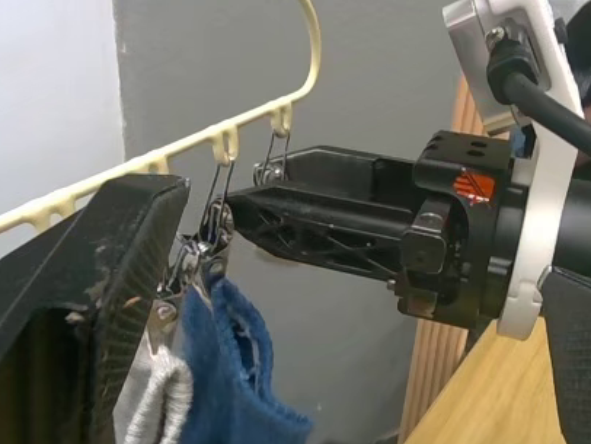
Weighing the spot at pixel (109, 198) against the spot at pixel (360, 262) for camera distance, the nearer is the spot at pixel (109, 198).
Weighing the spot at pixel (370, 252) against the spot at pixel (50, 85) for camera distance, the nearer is the spot at pixel (370, 252).
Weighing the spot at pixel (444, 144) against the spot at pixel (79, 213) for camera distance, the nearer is the spot at pixel (79, 213).
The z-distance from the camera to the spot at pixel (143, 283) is 78 mm.
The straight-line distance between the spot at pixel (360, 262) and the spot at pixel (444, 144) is 48 mm.
